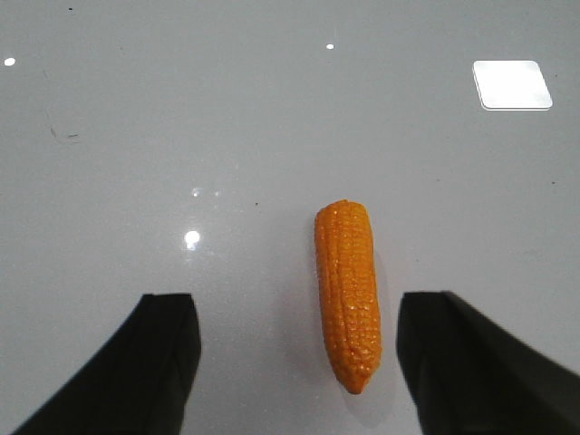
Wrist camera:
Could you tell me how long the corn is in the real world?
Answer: It's about 5.3in long.
